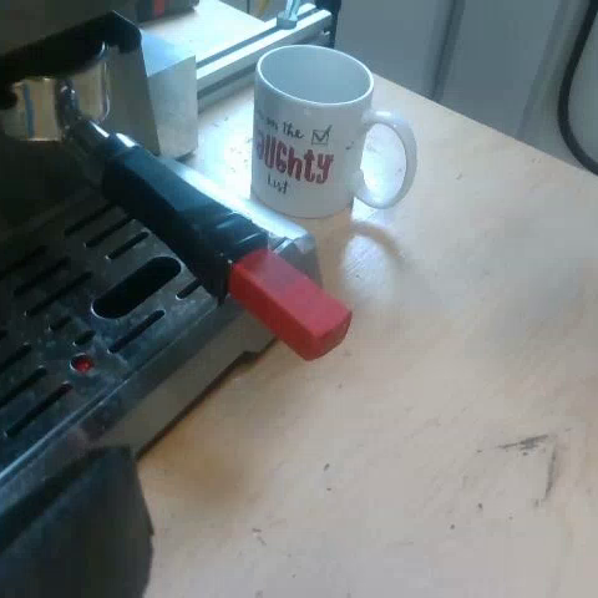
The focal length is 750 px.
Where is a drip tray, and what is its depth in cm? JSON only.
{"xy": [52, 363], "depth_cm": 35.8}
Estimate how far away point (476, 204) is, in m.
0.60
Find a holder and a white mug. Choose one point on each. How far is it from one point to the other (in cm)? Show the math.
Holder: pixel (152, 187), depth ≈ 30.4 cm
White mug: pixel (314, 125), depth ≈ 49.9 cm
Difference in the image plane ≈ 9.0 cm
Depth difference = 49.9 - 30.4 = 19.5 cm
Straight-line distance = √(difference in the image plane² + depth difference²) = √(9.0² + 19.5²) = 21.5 cm
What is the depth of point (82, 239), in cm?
41.9
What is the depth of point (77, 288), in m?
0.39
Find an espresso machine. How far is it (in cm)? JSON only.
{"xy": [125, 102], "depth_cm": 45.0}
